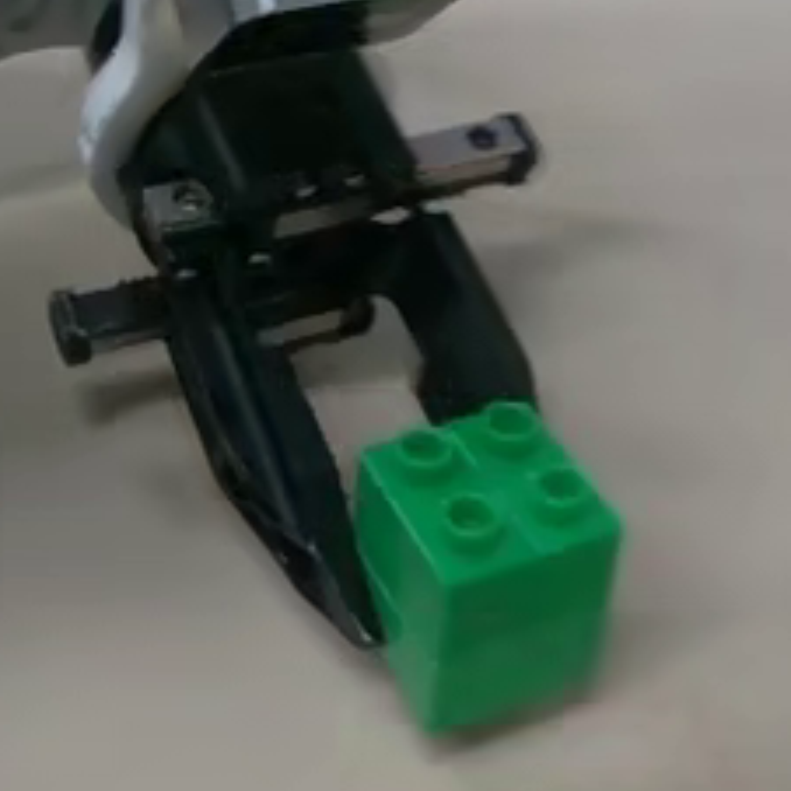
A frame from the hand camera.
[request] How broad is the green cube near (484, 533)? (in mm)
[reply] approx. 39 millimeters
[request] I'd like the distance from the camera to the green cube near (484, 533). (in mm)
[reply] approx. 201 millimeters
